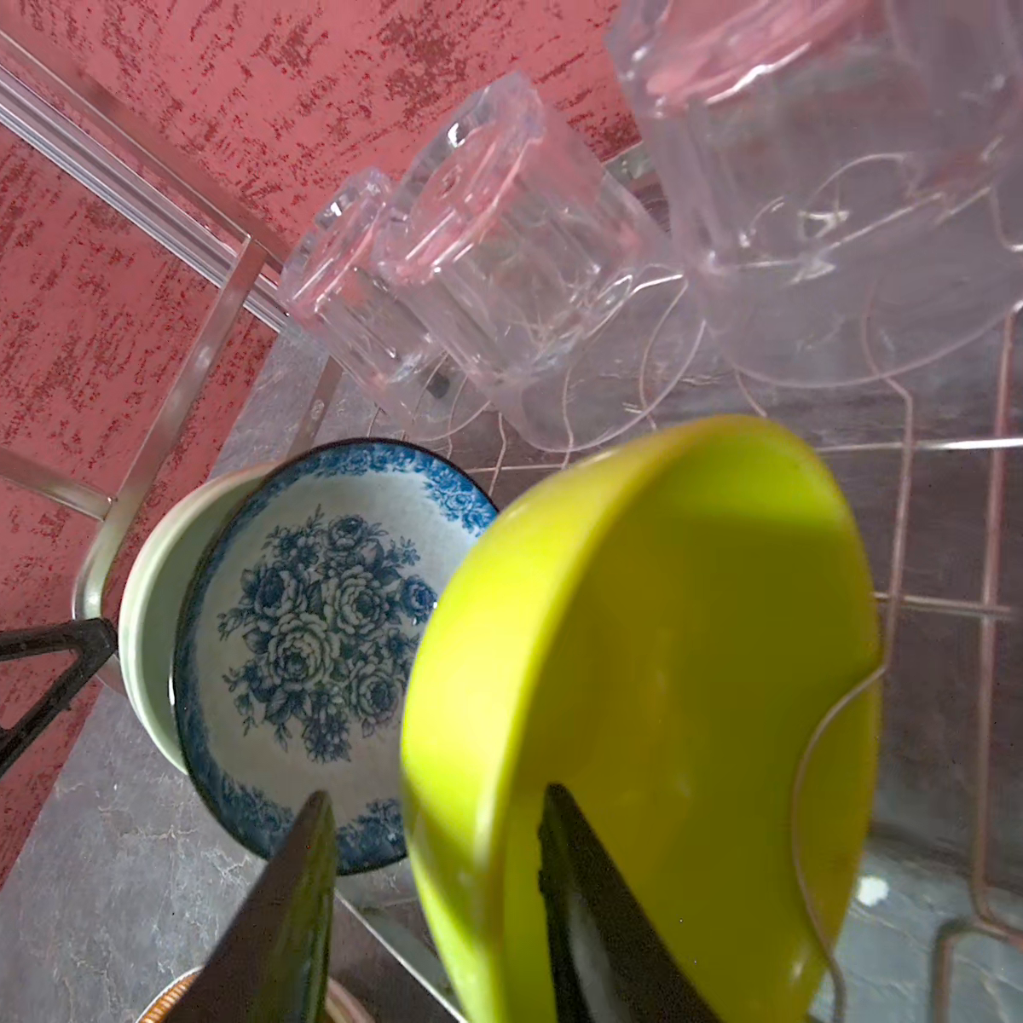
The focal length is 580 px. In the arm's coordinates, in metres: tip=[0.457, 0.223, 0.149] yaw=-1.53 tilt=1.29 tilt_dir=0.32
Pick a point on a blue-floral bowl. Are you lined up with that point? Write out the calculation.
Blue-floral bowl: at (332, 559)
Spot straight below the gripper: (741, 909)
Error right in the image ~ -0.055 m
Error up in the image ~ 0.084 m
Image right, in the arm's axes = (cos(yaw), sin(yaw)) = (cos(-1.53), sin(-1.53)) = (0.041, -0.999)
Image up, in the arm's axes = (-sin(yaw), cos(yaw)) = (0.999, 0.041)
Move = error right * image right + error up * image up = -0.055 * (0.041, -0.999) + 0.084 * (0.999, 0.041) = (0.082, 0.058) m
New position = tip + move = (0.457, 0.223) + (0.082, 0.058) = (0.539, 0.281) m
Length of the move = sqrt(0.082**2 + 0.058**2) = 0.100 m
Lined up (within 0.02 m)? 0.100 >= 0.02, so no
